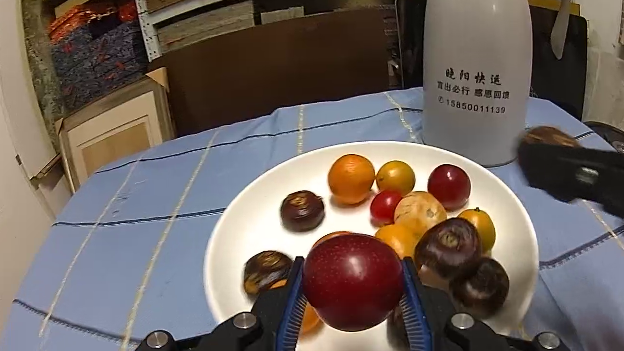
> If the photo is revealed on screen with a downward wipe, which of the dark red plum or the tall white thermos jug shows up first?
the tall white thermos jug
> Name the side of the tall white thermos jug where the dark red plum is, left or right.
left
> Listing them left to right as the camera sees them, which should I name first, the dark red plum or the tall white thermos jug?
the dark red plum
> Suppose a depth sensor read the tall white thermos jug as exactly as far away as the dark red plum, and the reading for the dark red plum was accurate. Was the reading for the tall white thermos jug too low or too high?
too low
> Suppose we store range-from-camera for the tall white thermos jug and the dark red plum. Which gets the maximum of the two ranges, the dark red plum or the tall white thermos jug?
the tall white thermos jug
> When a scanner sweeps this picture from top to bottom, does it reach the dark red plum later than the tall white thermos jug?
yes
